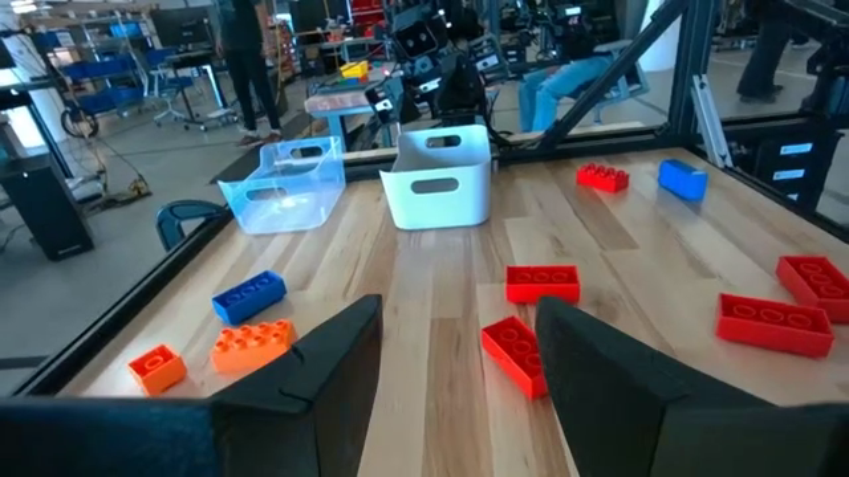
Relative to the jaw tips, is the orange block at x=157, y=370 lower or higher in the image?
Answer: Lower
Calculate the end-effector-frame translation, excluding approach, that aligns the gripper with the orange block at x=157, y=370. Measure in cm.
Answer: 22.7 cm left / 15.7 cm down
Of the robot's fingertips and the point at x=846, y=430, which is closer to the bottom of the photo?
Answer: The point at x=846, y=430
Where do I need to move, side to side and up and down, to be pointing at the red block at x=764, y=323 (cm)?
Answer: 22.9 cm right / 10.2 cm down
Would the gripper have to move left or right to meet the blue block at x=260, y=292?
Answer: Left
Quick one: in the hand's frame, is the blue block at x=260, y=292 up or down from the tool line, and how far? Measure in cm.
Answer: 13.7 cm down
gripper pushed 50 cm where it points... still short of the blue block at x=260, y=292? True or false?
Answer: False
